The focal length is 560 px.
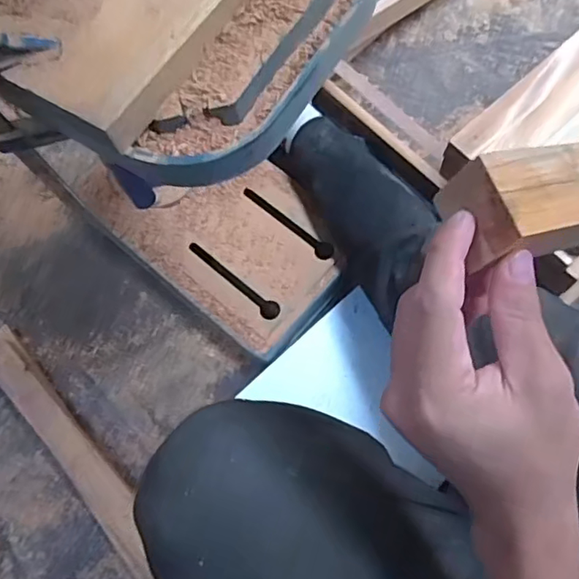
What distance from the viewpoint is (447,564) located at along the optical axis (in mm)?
349

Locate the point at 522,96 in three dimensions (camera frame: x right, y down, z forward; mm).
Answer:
(294, -243, 693)

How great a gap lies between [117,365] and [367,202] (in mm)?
418

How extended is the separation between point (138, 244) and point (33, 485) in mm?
352

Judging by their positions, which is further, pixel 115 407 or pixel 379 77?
pixel 379 77

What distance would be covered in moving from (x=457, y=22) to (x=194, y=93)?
80.4 centimetres

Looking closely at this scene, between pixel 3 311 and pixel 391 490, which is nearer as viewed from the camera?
pixel 391 490

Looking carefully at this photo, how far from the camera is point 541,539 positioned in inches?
9.48

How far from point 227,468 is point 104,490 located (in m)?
0.455

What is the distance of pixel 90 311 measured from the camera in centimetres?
84.7

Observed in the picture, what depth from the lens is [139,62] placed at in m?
0.337

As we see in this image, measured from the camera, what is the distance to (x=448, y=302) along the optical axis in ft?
0.738

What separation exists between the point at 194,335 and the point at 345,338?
0.216 metres

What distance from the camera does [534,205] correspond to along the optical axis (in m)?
0.230

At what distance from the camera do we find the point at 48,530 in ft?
2.426

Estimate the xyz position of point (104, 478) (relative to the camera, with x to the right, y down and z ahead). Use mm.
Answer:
(-231, 240, 717)

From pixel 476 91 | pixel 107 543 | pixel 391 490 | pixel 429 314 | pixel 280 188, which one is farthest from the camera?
pixel 476 91

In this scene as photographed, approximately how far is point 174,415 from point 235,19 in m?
0.546

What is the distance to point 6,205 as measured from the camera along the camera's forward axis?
2.981 feet

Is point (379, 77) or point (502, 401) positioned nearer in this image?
point (502, 401)

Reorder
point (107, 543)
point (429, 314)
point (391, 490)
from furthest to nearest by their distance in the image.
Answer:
point (107, 543) > point (391, 490) > point (429, 314)

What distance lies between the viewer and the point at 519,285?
9.25 inches

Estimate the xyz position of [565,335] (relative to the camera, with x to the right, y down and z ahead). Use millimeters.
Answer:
(266, 45, 524)
